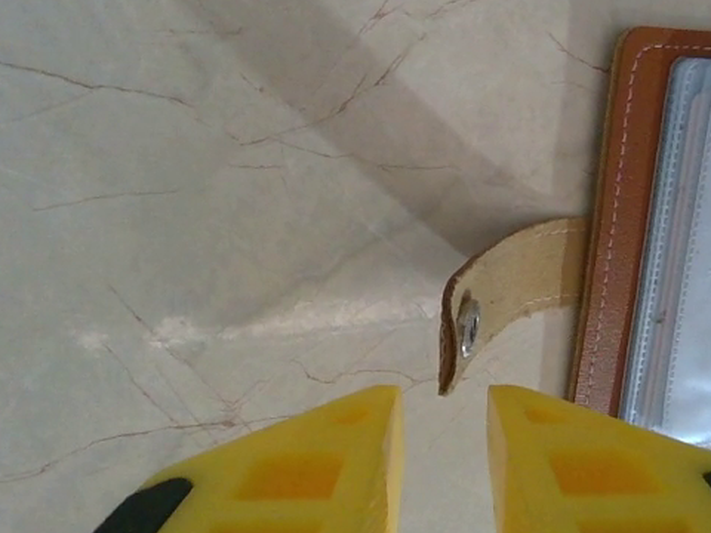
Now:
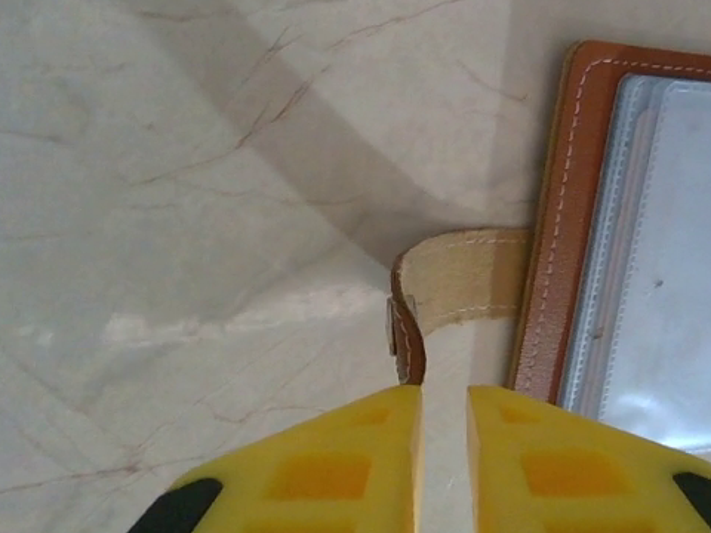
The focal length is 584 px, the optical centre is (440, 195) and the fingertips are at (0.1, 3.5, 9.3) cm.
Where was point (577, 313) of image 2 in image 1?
[638, 298]
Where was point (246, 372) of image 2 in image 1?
[338, 334]
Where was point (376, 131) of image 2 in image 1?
[469, 98]
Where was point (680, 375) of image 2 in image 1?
out of view
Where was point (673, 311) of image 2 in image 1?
out of view
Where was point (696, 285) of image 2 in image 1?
out of view
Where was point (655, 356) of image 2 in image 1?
out of view
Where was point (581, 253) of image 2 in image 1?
[640, 238]
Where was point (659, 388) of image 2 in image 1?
out of view
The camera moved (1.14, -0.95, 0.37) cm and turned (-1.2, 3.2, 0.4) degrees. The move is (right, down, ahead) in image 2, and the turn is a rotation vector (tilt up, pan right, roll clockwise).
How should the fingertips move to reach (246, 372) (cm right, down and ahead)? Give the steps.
Same point in image 1: (338, 334)
Lens distortion: small
Without the rotation = (338, 334) rotated by (1.2, -3.2, -0.4) degrees = (306, 323)
Parallax in x = 306 - 246 = 60 px
Pixels from centre = 306 - 440 = -134 px
Depth = (focal length * move right - pixels from centre * move ahead) / parallax = (584 * 1.14 - (-134) * 0.37) / 60 = (665.76 - (-49.58)) / 60 = 715.34 / 60 = 11.9 cm
Right of the camera = (x - centre x) * depth / focal length = (246 - 440) * 11.9 / 584 = -4.0 cm
Down from the camera = (y - centre y) * depth / focal length = (372 - 195) * 11.9 / 584 = 3.6 cm
From the fingertips = (right, down, depth) - fingertips = (-4.0, 3.6, 11.9) - (0.1, 3.5, 9.3) = (-4.1, 0.1, 2.6) cm
Would closing now pinch that exact spot? no
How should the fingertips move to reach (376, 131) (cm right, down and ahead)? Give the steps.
Same point in image 1: (469, 98)
Lens distortion: small
Without the rotation = (469, 98) rotated by (1.2, -3.2, -0.4) degrees = (436, 85)
Parallax in x = 436 - 376 = 60 px
Pixels from centre = 436 - 440 = -4 px
Depth = (focal length * move right - pixels from centre * move ahead) / parallax = (584 * 1.14 - (-4) * 0.37) / 60 = (665.76 - (-1.48)) / 60 = 667.24 / 60 = 11.1 cm
Right of the camera = (x - centre x) * depth / focal length = (376 - 440) * 11.1 / 584 = -1.2 cm
Down from the camera = (y - centre y) * depth / focal length = (131 - 195) * 11.1 / 584 = -1.2 cm
From the fingertips = (right, down, depth) - fingertips = (-1.2, -1.2, 11.1) - (0.1, 3.5, 9.3) = (-1.3, -4.7, 1.8) cm
Would closing now pinch that exact spot? no
